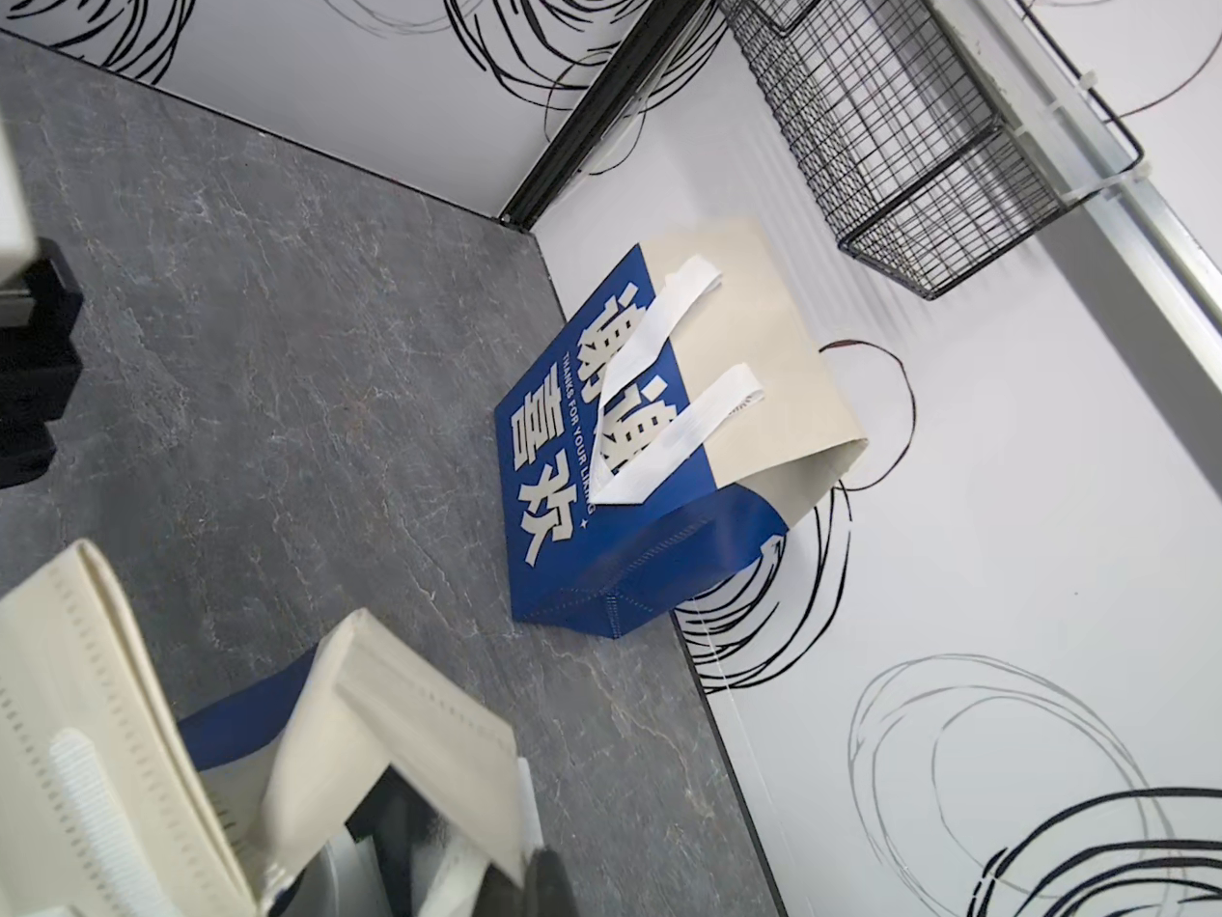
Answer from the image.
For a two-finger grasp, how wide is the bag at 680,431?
About 25 cm, judging by the image.
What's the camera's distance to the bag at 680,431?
It's roughly 40 cm from the lens.
